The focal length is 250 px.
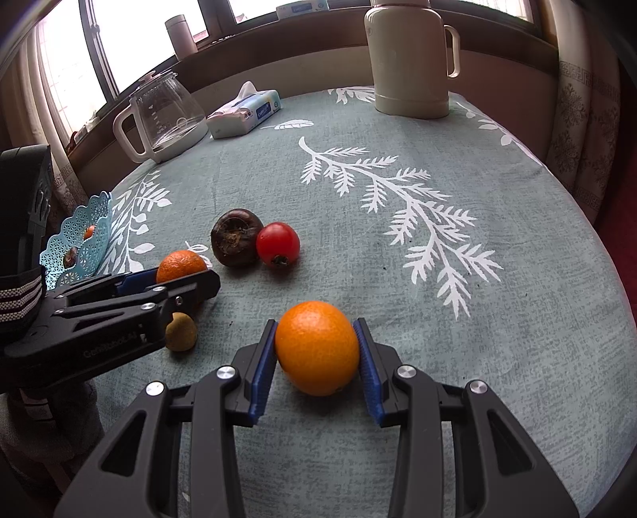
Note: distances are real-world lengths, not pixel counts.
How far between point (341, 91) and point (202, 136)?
1.035 ft

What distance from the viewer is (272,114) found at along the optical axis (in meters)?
0.416

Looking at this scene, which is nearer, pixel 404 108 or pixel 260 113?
pixel 404 108

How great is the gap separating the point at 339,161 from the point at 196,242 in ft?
0.528

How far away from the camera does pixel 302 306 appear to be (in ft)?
0.355

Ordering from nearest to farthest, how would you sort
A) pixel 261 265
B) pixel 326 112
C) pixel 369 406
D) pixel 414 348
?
pixel 369 406 < pixel 414 348 < pixel 261 265 < pixel 326 112

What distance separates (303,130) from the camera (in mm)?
305

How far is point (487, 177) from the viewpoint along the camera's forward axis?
180 mm

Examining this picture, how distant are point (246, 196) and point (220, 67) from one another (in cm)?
54.5

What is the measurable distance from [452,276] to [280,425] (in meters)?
0.125

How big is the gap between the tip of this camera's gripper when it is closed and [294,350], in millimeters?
37

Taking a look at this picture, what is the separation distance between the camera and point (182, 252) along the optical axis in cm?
15.2

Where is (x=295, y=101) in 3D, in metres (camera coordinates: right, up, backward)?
(-0.044, 0.340, -0.434)

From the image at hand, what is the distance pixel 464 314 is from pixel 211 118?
1.548ft

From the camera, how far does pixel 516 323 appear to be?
100 mm

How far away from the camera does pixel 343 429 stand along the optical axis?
92mm

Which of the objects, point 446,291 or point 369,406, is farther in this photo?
point 446,291

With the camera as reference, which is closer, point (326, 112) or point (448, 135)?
point (448, 135)

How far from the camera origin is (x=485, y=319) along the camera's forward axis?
10.9cm

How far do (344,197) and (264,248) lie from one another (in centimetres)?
8.3

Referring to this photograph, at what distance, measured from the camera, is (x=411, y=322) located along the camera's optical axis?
0.121 m

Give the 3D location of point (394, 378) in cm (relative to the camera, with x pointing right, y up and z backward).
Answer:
(2.6, -3.9, -7.3)

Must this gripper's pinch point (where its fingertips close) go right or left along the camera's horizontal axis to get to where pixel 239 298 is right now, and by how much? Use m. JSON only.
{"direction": "left", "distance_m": 0.052}

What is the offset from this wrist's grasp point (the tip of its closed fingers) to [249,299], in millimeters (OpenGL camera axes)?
(-45, 13, -26)

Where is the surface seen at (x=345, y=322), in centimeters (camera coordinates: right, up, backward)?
(1.3, -2.6, -10.2)

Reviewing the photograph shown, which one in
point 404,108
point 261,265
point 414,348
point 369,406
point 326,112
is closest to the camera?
point 369,406

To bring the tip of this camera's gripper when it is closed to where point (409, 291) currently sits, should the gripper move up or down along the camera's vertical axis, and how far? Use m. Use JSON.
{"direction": "up", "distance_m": 0.020}
